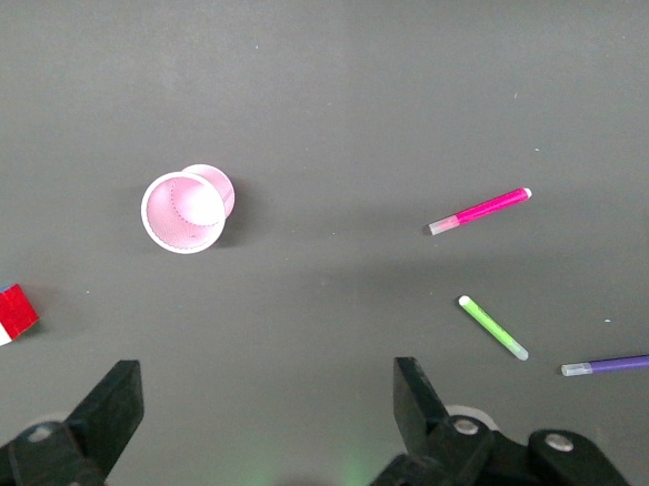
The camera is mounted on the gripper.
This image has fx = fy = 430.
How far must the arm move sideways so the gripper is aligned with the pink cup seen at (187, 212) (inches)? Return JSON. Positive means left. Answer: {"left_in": 5.1}
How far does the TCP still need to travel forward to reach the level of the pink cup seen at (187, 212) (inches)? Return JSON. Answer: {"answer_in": 15.4}
